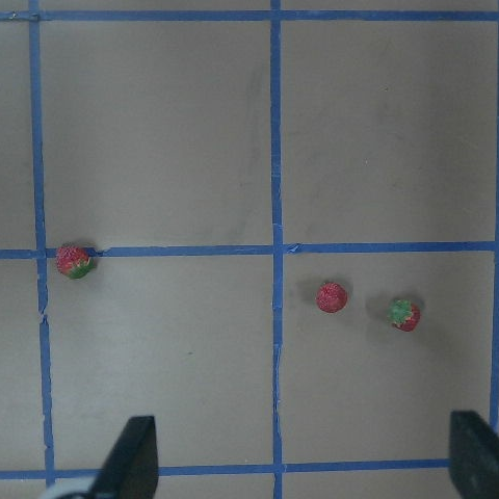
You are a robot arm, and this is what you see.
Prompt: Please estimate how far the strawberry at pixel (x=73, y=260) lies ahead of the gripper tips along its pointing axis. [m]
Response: Approx. 0.312 m

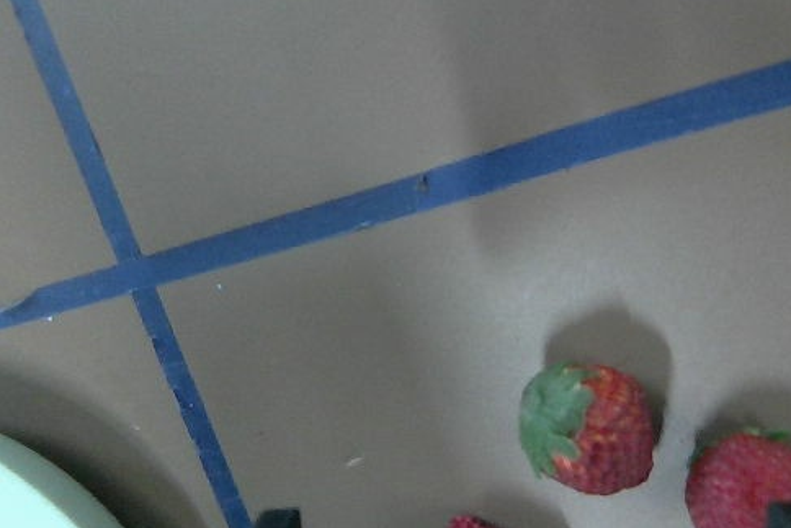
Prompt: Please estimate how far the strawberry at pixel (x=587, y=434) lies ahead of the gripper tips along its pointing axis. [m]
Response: Approx. 0.022 m

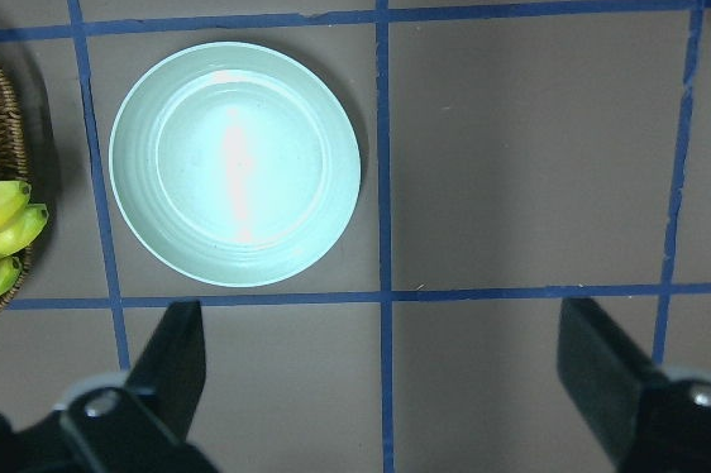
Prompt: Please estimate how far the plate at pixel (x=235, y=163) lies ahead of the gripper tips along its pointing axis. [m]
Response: Approx. 0.320 m

